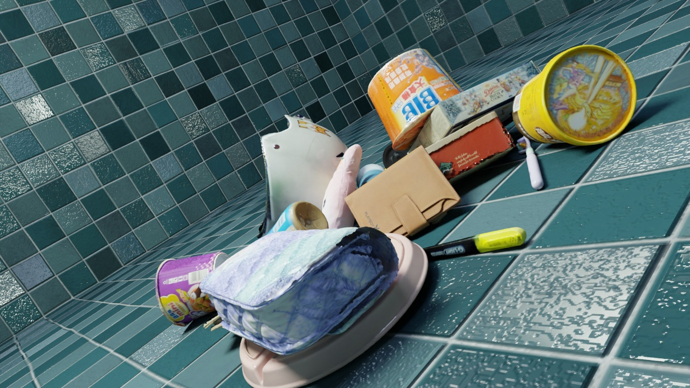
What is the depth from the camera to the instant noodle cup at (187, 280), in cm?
79.8
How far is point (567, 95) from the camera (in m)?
0.581
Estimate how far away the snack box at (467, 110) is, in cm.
80.9
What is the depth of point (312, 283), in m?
0.447
